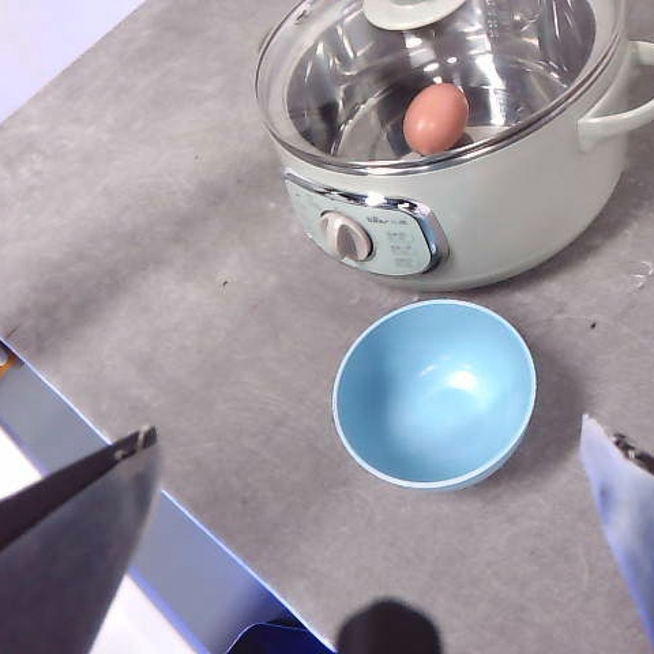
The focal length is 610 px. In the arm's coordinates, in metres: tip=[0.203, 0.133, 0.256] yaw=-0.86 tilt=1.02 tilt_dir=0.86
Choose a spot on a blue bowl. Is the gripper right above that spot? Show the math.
Blue bowl: pixel (432, 398)
Where the gripper would land: (481, 643)
Gap right in the picture: about -0.017 m
Gap up in the picture: about 0.141 m
Picture right, in the arm's axes = (cos(yaw), sin(yaw)) = (cos(-0.86), sin(-0.86)) = (0.652, -0.758)
Picture up, in the arm's axes = (-sin(yaw), cos(yaw)) = (0.758, 0.652)
Move = gap right * picture right + gap up * picture up = -0.017 * (0.652, -0.758) + 0.141 * (0.758, 0.652) = (0.096, 0.105) m
New position = tip + move = (0.203, 0.133) + (0.096, 0.105) = (0.299, 0.238) m
Distance to move = sqrt(0.096^2 + 0.105^2) = 0.142 m
Lined up (within 0.02 m)? 0.142 >= 0.02, so no
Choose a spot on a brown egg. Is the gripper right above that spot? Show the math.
Brown egg: pixel (436, 119)
Where the gripper would land: (481, 643)
Gap right in the picture: about 0.007 m (measured in the arm's xy plane; from this camera angle, the point appears left of the landing spot)
Gap up in the picture: about 0.319 m
Picture right, in the arm's axes = (cos(yaw), sin(yaw)) = (cos(-0.86), sin(-0.86)) = (0.652, -0.758)
Picture up, in the arm's axes = (-sin(yaw), cos(yaw)) = (0.758, 0.652)
Move = gap right * picture right + gap up * picture up = 0.007 * (0.652, -0.758) + 0.319 * (0.758, 0.652) = (0.246, 0.203) m
New position = tip + move = (0.203, 0.133) + (0.246, 0.203) = (0.449, 0.336) m
Distance to move = sqrt(0.246^2 + 0.203^2) = 0.319 m
Lined up (within 0.02 m)? 0.319 >= 0.02, so no
